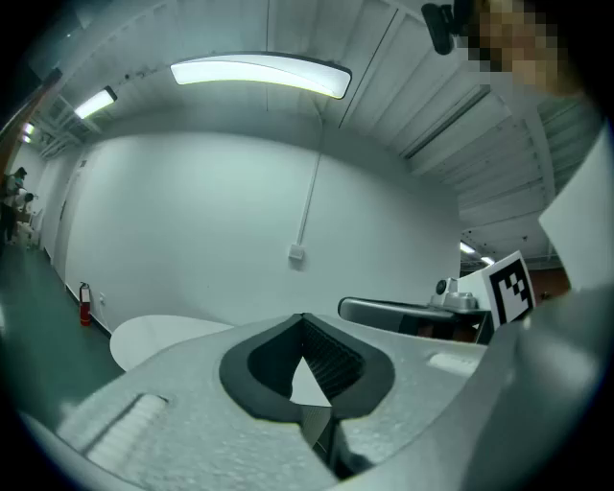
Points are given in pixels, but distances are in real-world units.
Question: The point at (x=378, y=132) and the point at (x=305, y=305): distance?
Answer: Close to 183.6 cm.

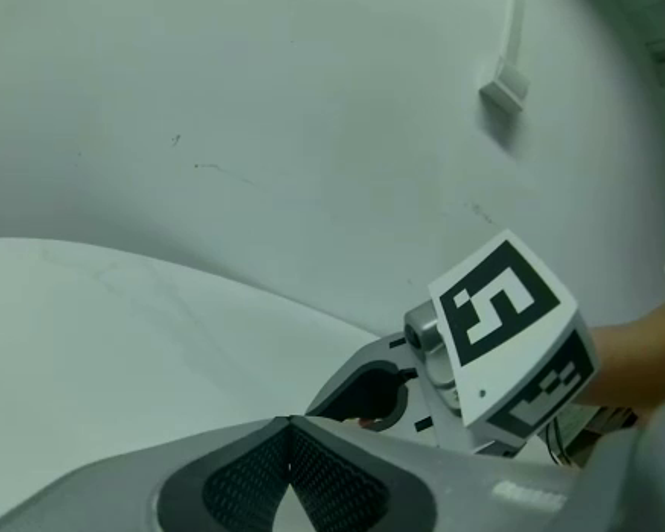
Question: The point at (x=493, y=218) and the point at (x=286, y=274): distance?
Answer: Close to 44.9 cm.

